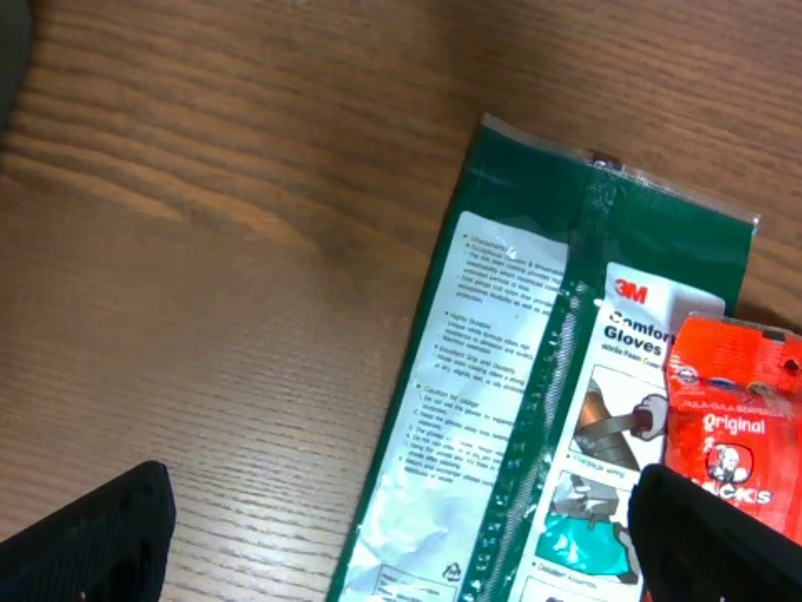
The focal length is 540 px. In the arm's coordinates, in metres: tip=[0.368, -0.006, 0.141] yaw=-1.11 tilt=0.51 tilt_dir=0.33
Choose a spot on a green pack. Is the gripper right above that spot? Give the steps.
Green pack: at (573, 248)
Spot straight below the gripper: (365, 393)
Offset right in the picture ≈ 0.092 m
Offset up in the picture ≈ 0.066 m
Picture right, in the arm's axes = (cos(yaw), sin(yaw)) = (cos(-1.11), sin(-1.11)) = (0.445, -0.896)
Picture up, in the arm's axes = (-sin(yaw), cos(yaw)) = (0.896, 0.445)
Move = offset right * picture right + offset up * picture up = 0.092 * (0.445, -0.896) + 0.066 * (0.896, 0.445) = (0.100, -0.053) m
New position = tip + move = (0.368, -0.006) + (0.100, -0.053) = (0.468, -0.059) m
Distance to move = sqrt(0.100^2 + (-0.053)^2) = 0.113 m
Lined up (within 0.02 m)? 0.113 >= 0.02, so no
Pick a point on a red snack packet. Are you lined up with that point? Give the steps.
Red snack packet: at (789, 403)
Spot straight below the gripper: (365, 393)
Offset right in the picture ≈ 0.178 m
Offset up in the picture ≈ 0.000 m
Picture right, in the arm's axes = (cos(yaw), sin(yaw)) = (cos(-1.11), sin(-1.11)) = (0.445, -0.896)
Picture up, in the arm's axes = (-sin(yaw), cos(yaw)) = (0.896, 0.445)
Move = offset right * picture right + offset up * picture up = 0.178 * (0.445, -0.896) + 0.000 * (0.896, 0.445) = (0.079, -0.159) m
New position = tip + move = (0.368, -0.006) + (0.079, -0.159) = (0.447, -0.165) m
Distance to move = sqrt(0.079^2 + (-0.159)^2) = 0.178 m
Lined up (within 0.02 m)? 0.178 >= 0.02, so no
